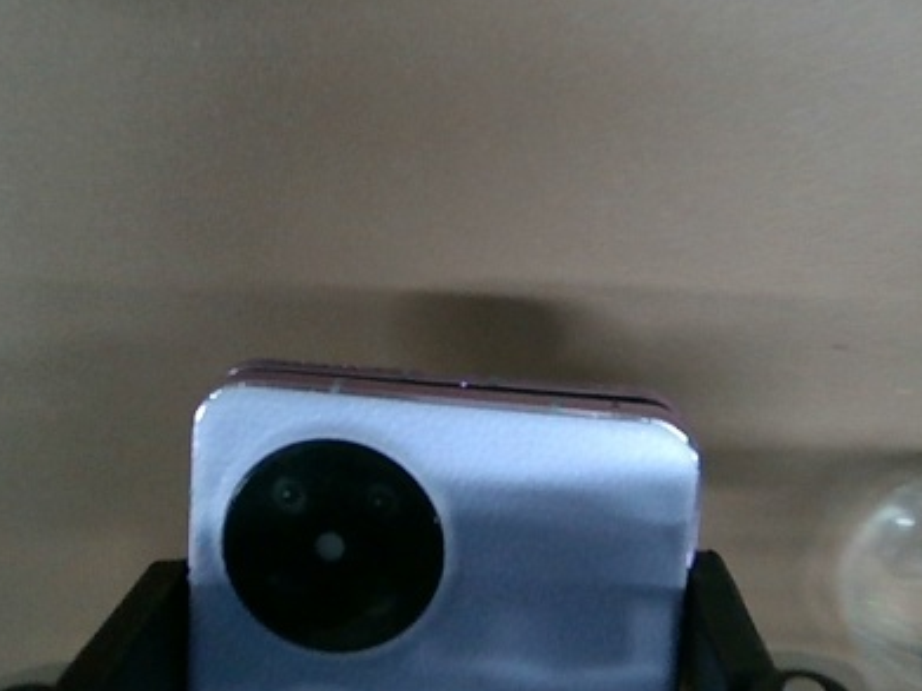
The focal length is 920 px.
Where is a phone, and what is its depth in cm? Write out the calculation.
Position in the image: (439, 564)
Endpoints: (193, 586), (683, 597)
Size in the image = √((683 − 193)² + (597 − 586)²) = 490 px
True size ≈ 7.3 cm
Depth = focal length × true size / size in the image = 920 × 7.3 / 490 = 13.7 cm
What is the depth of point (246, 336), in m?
0.172
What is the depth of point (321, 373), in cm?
13.7
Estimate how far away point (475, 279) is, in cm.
16.6
